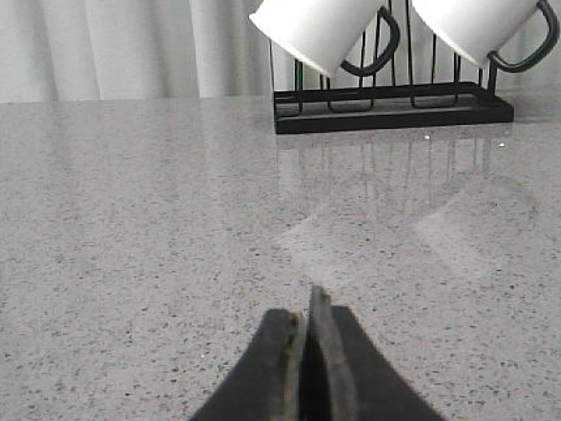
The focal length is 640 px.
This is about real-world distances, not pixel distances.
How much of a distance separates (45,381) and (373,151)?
340mm

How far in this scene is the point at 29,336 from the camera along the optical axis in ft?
0.994

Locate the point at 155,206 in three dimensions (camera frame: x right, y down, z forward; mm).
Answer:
(-86, -3, 447)

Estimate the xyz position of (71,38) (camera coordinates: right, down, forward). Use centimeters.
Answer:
(-24.7, -20.3, 76.7)

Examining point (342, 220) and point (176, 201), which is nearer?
point (342, 220)

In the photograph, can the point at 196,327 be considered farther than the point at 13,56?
No

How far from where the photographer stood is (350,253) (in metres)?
0.362

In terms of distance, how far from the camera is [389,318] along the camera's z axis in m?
0.297

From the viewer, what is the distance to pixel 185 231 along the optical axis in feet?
1.325

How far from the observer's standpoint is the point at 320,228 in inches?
15.60

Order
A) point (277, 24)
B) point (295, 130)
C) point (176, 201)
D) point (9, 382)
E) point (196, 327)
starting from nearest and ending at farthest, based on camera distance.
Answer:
1. point (9, 382)
2. point (196, 327)
3. point (176, 201)
4. point (277, 24)
5. point (295, 130)

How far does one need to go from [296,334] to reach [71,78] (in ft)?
2.459

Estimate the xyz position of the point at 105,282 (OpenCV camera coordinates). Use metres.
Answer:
(-0.094, 0.038, 0.348)

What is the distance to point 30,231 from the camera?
16.42 inches

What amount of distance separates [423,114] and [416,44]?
0.166 metres

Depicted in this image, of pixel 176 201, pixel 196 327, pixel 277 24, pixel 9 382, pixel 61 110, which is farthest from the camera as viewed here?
pixel 61 110

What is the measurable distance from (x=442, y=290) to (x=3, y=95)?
2.141 ft

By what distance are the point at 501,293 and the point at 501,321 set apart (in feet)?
0.082

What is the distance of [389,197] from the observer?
43.9 centimetres

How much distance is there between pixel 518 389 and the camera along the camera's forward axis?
9.70 inches

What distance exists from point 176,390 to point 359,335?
170 millimetres

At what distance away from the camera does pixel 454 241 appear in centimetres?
36.9

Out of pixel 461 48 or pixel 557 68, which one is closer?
pixel 461 48
